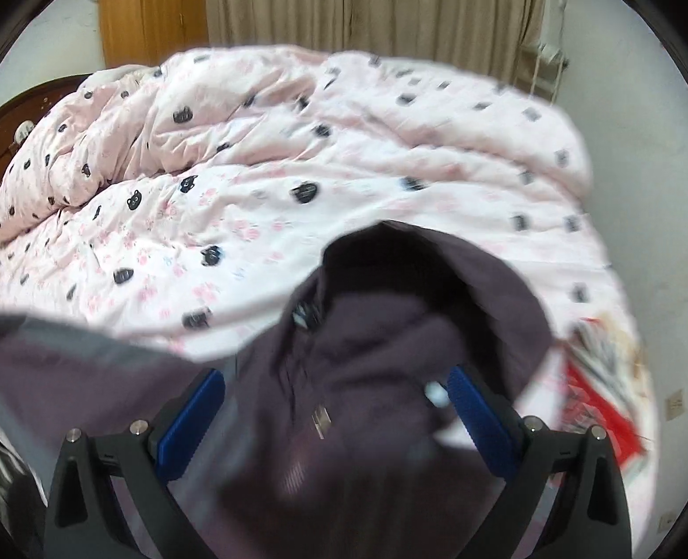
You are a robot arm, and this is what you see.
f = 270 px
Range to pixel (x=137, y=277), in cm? 26.6 centimeters
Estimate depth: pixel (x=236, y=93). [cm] 34.1 centimeters
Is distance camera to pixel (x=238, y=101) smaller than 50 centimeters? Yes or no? Yes
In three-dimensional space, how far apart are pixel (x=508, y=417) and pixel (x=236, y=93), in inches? 19.5 inches
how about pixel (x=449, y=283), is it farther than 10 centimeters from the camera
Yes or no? Yes
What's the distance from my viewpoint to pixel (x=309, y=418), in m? 0.179 meters
